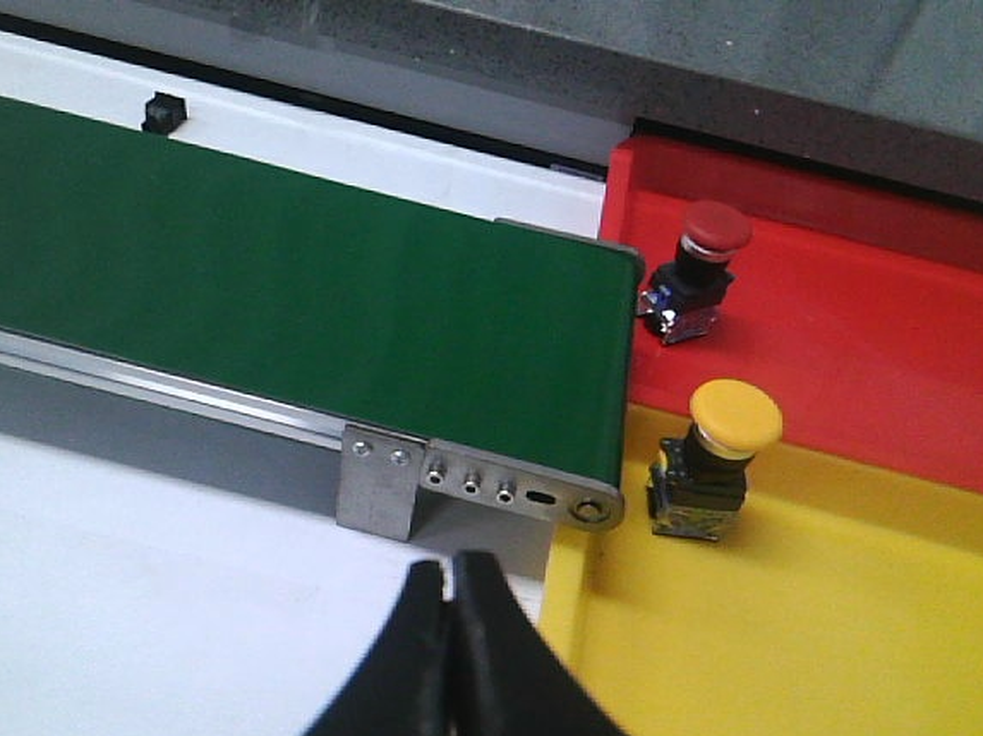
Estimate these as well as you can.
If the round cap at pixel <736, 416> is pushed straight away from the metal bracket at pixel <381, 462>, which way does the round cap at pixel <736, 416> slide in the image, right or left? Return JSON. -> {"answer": "right"}
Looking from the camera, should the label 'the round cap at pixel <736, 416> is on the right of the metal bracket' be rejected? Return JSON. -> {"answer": "no"}
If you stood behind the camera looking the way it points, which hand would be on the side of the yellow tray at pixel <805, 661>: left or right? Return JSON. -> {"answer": "right"}
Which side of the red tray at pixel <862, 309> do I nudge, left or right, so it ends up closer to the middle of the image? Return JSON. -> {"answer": "right"}
